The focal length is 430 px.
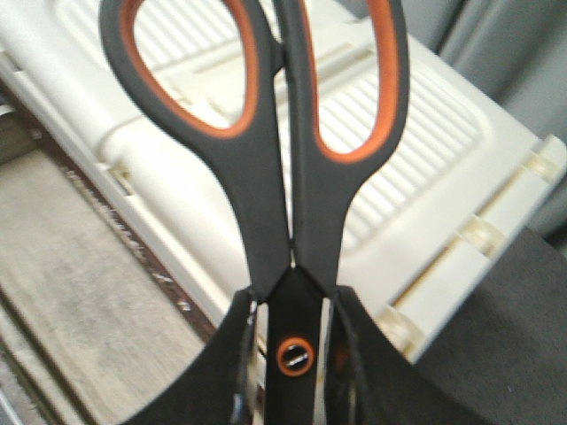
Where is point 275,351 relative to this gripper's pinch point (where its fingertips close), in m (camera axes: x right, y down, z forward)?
(-0.004, 0.008, 0.001)

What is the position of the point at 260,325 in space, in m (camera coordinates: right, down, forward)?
(-0.006, 0.026, 0.094)

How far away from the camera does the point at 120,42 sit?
0.103m

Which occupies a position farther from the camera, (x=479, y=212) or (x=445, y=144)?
(x=445, y=144)

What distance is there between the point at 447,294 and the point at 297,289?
0.401 ft

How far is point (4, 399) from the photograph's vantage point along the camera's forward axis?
226 mm

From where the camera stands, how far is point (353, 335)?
0.087 m

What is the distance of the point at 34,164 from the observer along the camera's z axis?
14.63 inches

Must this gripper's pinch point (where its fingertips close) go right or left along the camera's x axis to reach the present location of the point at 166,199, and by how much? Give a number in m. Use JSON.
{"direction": "left", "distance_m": 0.060}

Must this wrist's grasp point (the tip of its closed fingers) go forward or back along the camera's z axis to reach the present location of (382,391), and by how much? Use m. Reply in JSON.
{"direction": "back", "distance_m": 0.048}

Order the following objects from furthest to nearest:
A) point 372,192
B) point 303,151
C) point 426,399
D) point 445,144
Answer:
point 445,144 > point 372,192 > point 303,151 > point 426,399

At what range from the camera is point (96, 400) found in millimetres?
276

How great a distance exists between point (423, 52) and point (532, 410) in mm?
296

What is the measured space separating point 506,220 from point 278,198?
191 mm

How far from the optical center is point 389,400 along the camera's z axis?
66 mm

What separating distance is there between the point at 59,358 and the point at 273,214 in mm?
243

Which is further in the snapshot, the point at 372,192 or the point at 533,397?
the point at 533,397

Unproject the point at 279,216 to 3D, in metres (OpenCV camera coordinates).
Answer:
(-0.002, 0.004, 0.118)

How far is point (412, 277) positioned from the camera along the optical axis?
213 mm

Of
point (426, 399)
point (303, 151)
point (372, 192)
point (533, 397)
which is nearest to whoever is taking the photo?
point (426, 399)

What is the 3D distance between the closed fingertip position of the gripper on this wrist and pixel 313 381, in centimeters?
1.8

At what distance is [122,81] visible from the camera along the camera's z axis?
0.105m

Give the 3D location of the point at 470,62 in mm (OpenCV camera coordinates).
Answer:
(195, -149, 463)

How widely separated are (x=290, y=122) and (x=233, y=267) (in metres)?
0.100

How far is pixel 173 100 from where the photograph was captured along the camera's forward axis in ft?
0.359

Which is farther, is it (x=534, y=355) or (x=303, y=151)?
(x=534, y=355)

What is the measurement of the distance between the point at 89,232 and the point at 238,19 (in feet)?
0.939
